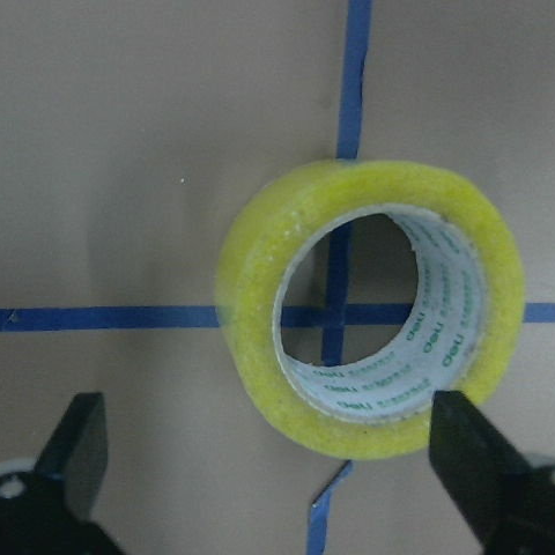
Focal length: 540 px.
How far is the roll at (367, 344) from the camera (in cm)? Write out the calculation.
True size: about 10.9 cm
Endpoints: (366, 458), (371, 162)
Size in the image = sqrt((371 - 366)^2 + (458 - 162)^2) = 296 px
Distance = focal length * true size / size in the image = 540 * 10.9 / 296 = 19.9 cm
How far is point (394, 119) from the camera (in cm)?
22.8
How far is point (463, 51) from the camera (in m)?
0.226
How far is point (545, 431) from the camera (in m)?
0.273
